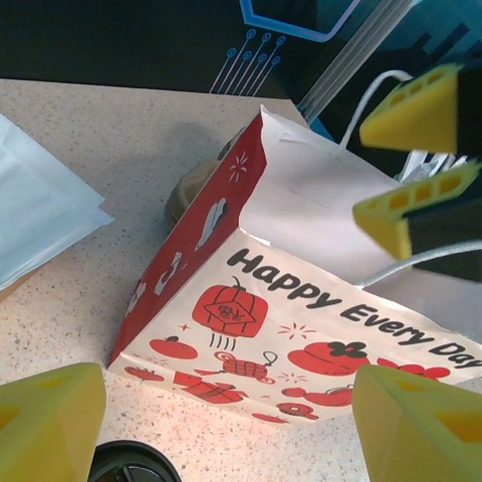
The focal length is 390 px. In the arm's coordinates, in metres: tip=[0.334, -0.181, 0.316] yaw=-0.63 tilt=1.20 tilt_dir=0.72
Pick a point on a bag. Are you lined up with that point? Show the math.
Bag: pixel (303, 301)
Going straight down, the gripper lands: below the picture
Error right in the picture ≈ 0.086 m
Error up in the picture ≈ 0.080 m
Picture right, in the arm's axes = (cos(yaw), sin(yaw)) = (cos(-0.63), sin(-0.63)) = (0.808, -0.589)
Picture up, in the arm's axes = (-sin(yaw), cos(yaw)) = (0.589, 0.808)
Move = error right × picture right + error up × picture up = 0.086 × (0.808, -0.589) + 0.080 × (0.589, 0.808) = (0.117, 0.014) m
Target = tip + move = (0.334, -0.181) + (0.117, 0.014) = (0.451, -0.167) m
Distance to move = √(0.117² + 0.014²) = 0.118 m
Lined up (within 0.02 m)? 0.118 ≥ 0.02, so no
